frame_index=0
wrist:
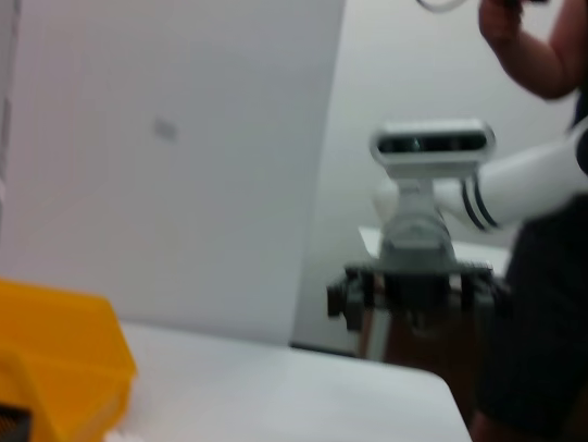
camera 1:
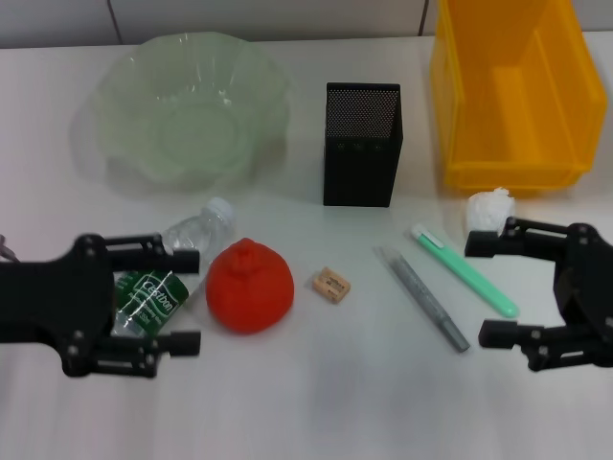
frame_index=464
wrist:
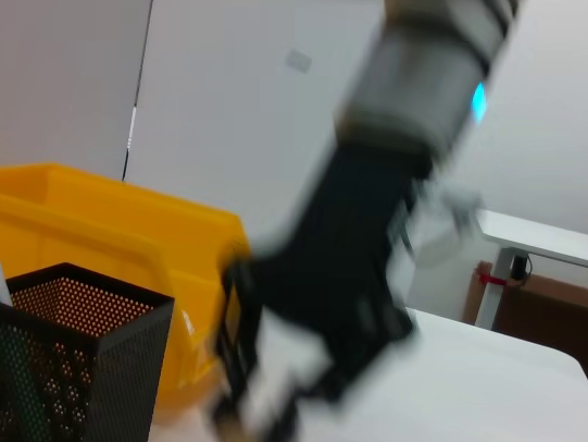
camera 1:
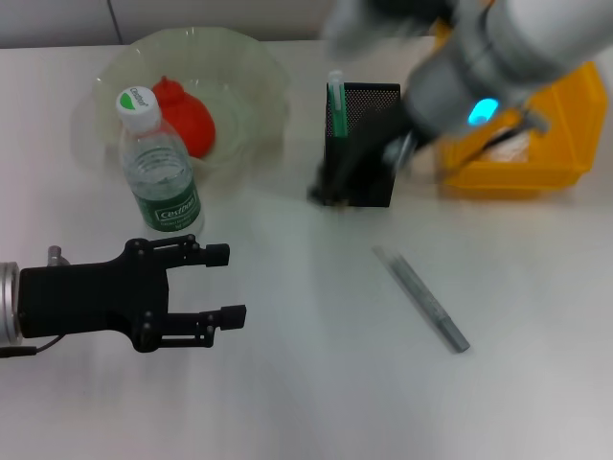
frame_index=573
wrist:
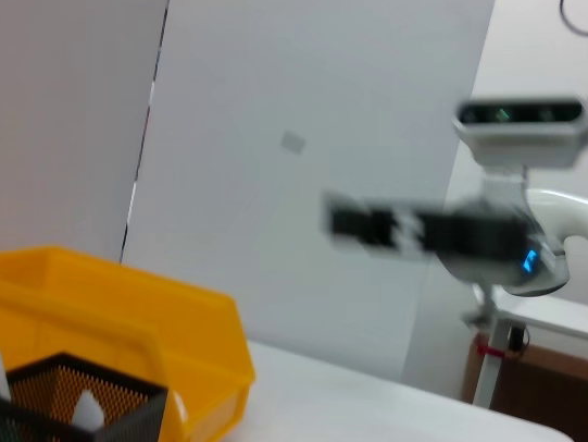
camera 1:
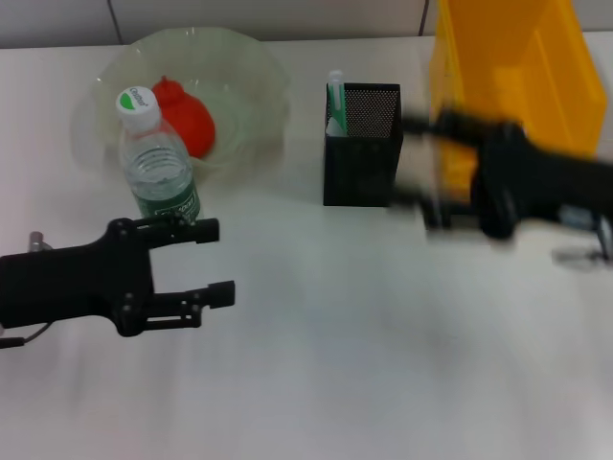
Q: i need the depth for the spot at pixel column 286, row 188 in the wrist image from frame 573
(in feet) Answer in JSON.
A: {"answer_ft": 2.8}
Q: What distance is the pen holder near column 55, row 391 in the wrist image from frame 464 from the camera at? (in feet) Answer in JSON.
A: {"answer_ft": 1.0}
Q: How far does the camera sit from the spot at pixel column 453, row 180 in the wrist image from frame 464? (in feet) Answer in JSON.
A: {"answer_ft": 8.9}
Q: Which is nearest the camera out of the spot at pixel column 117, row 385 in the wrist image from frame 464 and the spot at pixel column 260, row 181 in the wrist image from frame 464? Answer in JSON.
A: {"answer": "spot at pixel column 117, row 385 in the wrist image from frame 464"}
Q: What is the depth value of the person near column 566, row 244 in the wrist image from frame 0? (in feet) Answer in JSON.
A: {"answer_ft": 3.9}
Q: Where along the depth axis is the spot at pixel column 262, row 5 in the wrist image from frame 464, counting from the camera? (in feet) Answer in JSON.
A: {"answer_ft": 2.7}
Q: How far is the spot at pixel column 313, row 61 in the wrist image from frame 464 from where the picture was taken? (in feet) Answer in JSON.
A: {"answer_ft": 2.7}
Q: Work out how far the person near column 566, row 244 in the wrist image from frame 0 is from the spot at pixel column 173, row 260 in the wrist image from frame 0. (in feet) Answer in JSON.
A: {"answer_ft": 2.4}
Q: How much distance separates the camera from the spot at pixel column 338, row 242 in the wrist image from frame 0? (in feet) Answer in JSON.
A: {"answer_ft": 9.3}
